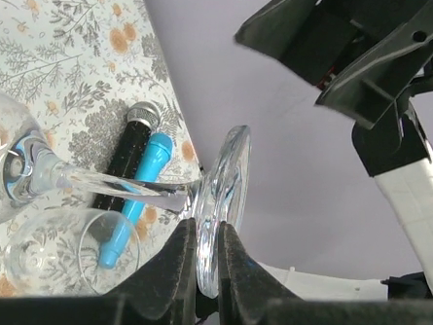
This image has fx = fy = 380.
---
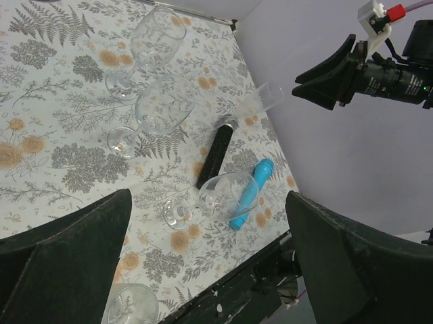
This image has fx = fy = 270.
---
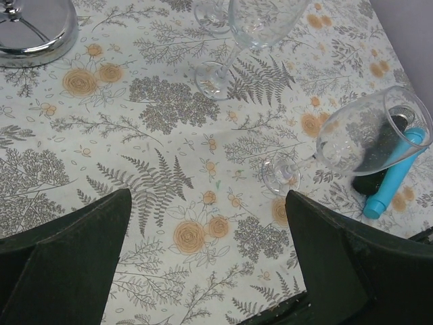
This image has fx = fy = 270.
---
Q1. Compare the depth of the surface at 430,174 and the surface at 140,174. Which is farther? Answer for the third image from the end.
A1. the surface at 140,174

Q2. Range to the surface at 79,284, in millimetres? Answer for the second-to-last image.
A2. about 91 mm

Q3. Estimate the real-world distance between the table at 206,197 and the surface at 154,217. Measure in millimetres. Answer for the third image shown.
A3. about 72 mm

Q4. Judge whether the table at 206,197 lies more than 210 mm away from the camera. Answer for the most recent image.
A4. yep

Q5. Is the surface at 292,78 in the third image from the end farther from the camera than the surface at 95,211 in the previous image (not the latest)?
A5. yep

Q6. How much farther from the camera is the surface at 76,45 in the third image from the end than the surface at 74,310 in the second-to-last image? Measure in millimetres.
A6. 451 mm

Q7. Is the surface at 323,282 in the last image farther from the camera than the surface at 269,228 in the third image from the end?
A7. nope

